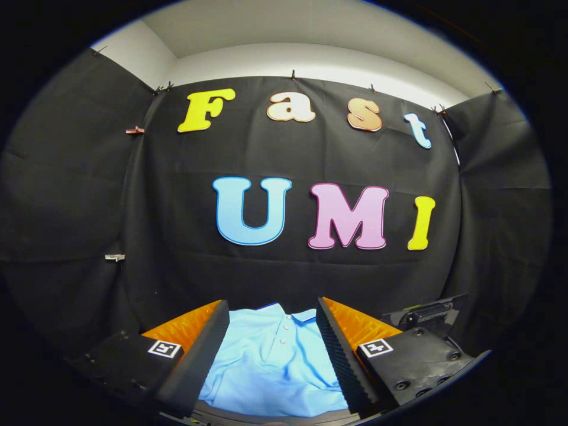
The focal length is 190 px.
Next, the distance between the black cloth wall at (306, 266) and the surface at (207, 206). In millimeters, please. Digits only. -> 514
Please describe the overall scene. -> The view is a circular, wide-angle image of a space enclosed by dark hangings, with colourful letters displayed in two rows on the back. In the foreground, two gripper fingers with orange parts and square black-and-white markers extend on either side of a light blue buttoned garment. A pale wall and ceiling are visible above the hangings.
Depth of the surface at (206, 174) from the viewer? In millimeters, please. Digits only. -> 780
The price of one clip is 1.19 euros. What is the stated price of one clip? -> The stated price of one clip is 1.19 euros.
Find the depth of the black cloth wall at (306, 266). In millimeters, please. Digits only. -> 770
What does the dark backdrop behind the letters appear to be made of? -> The backdrop appears to be made of fabric, as it hangs with visible folds and creases.
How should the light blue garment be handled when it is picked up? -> It should be grasped gently and lifted slowly so that the fabric is not pulled out of shape or creased.
